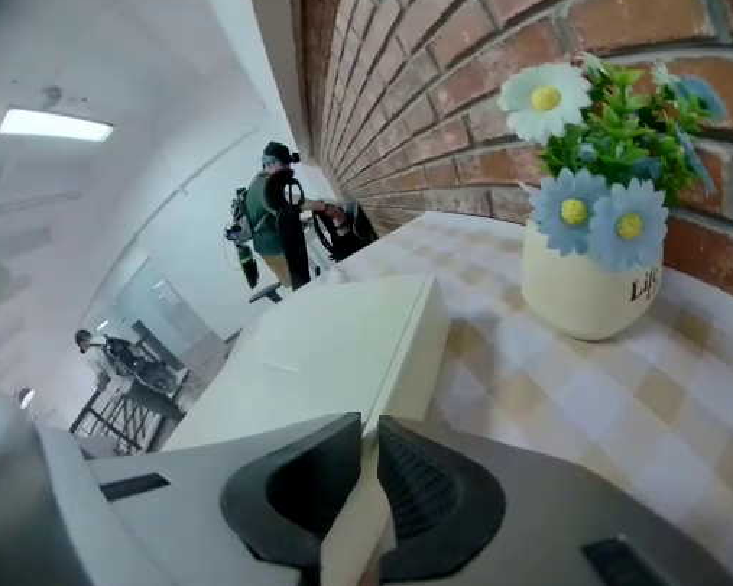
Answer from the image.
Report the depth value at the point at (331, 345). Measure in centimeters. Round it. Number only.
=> 17
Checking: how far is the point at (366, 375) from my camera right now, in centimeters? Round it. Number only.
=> 13
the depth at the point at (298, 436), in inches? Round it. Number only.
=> 3
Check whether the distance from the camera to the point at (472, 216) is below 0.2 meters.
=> Nope
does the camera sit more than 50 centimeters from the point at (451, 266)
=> Nope
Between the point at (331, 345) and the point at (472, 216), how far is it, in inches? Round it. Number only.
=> 14
